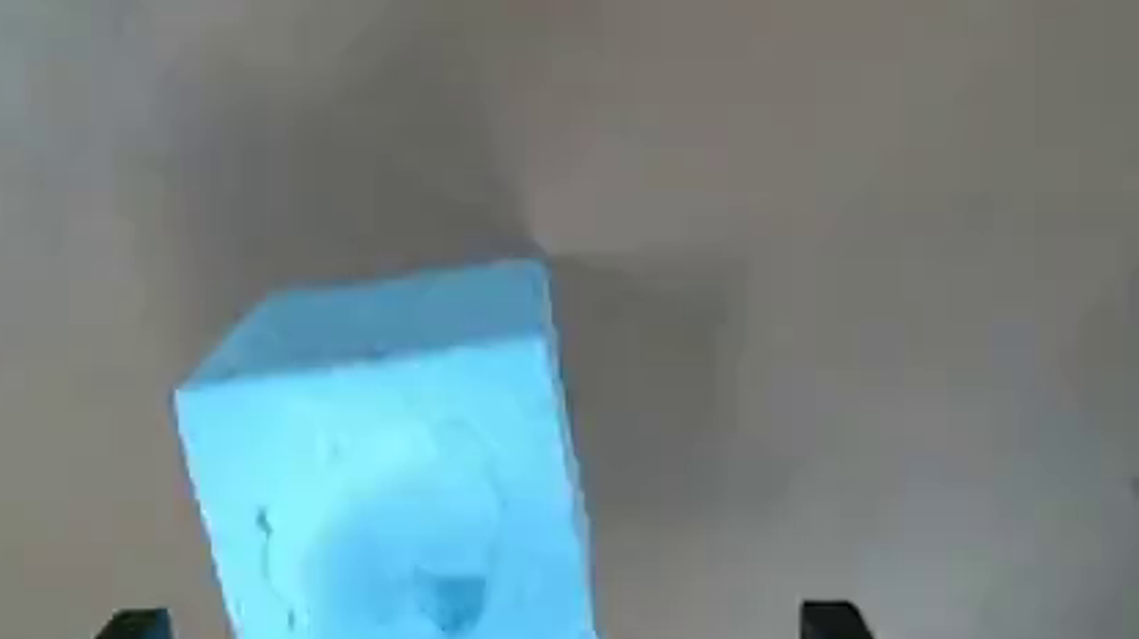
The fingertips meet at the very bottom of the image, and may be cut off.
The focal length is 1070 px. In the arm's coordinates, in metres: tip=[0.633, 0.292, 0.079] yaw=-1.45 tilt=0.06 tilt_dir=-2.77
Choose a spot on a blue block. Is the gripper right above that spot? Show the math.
Blue block: pixel (371, 429)
Where the gripper would land: (500, 563)
Gap right in the image ≈ -0.020 m
Gap up in the image ≈ 0.024 m
Image right, in the arm's axes = (cos(yaw), sin(yaw)) = (cos(-1.45), sin(-1.45)) = (0.121, -0.993)
Image up, in the arm's axes = (-sin(yaw), cos(yaw)) = (0.993, 0.121)
Move = gap right × image right + gap up × image up = -0.020 × (0.121, -0.993) + 0.024 × (0.993, 0.121) = (0.021, 0.023) m
New position = tip + move = (0.633, 0.292) + (0.021, 0.023) = (0.654, 0.315) m
Distance to move = √(0.021² + 0.023²) = 0.031 m
Lined up (within 0.02 m)? 0.031 ≥ 0.02, so no
